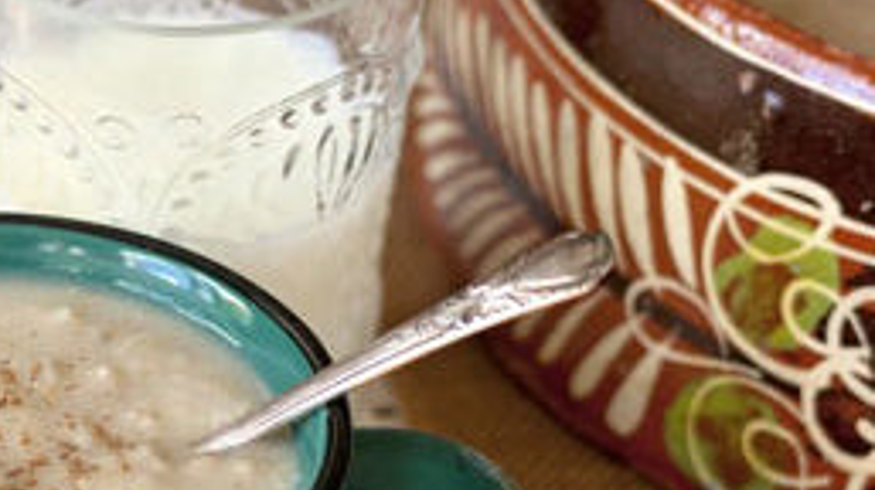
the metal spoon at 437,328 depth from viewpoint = 583 millimeters
